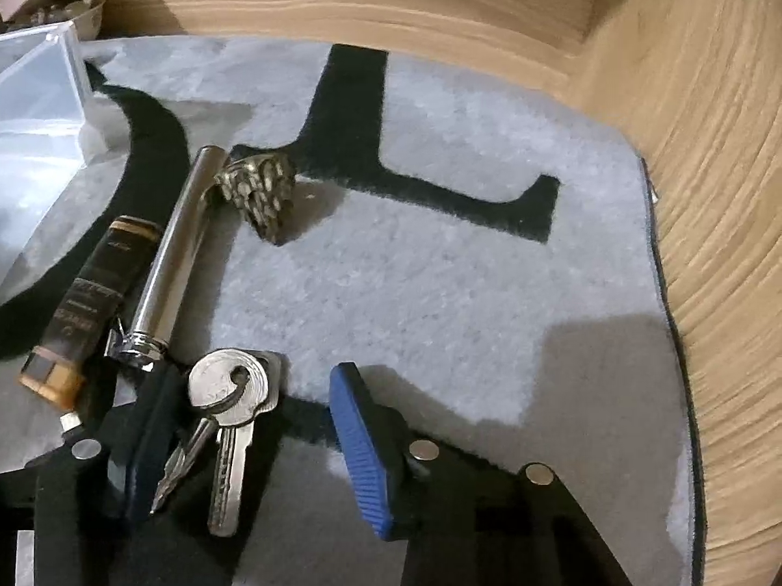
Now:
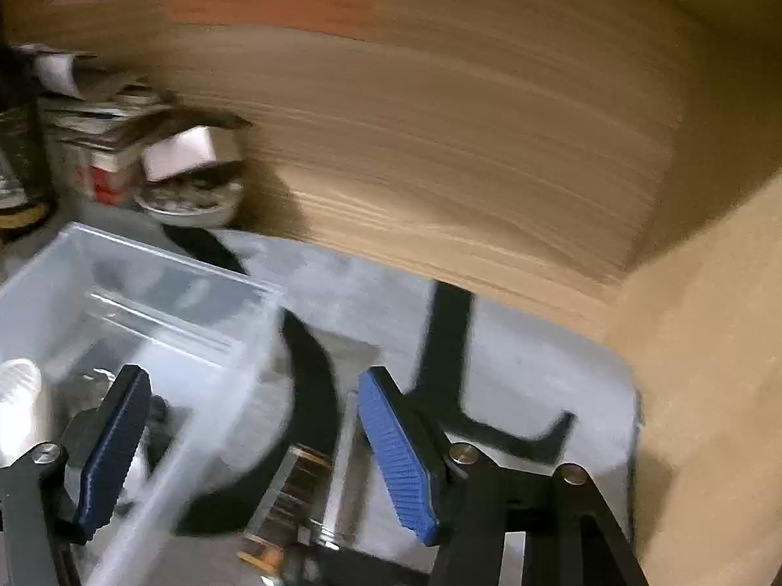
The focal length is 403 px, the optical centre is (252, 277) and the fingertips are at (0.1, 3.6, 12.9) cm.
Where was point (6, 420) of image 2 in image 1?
out of view
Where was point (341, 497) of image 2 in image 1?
[167, 275]
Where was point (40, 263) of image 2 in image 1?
out of view
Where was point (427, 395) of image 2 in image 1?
[325, 146]
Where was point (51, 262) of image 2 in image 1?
out of view
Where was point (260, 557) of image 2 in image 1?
[46, 381]
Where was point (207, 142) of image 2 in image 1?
out of view
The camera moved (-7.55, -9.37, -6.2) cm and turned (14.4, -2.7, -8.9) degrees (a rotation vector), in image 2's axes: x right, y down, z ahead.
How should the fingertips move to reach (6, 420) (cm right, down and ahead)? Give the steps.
Same point in image 1: out of view, so can't triangulate
Depth by eye ≈ 19.4 cm
Right of the camera ≈ -14.5 cm
Down from the camera ≈ 8.5 cm
Offset = (right, down, depth) - fingertips = (-14.5, 8.5, 19.4) - (0.1, 3.6, 12.9) = (-14.6, 4.9, 6.5) cm
Between the fingers? no
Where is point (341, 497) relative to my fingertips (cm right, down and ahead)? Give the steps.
Same point in image 1: (167, 275)
Lens distortion: too large to triangulate
Depth by eye ≈ 20.7 cm
Right of the camera ≈ 5.3 cm
Down from the camera ≈ 13.0 cm
Offset = (right, down, depth) - fingertips = (5.3, 13.0, 20.7) - (0.1, 3.6, 12.9) = (5.2, 9.4, 7.8) cm
Between the fingers? no
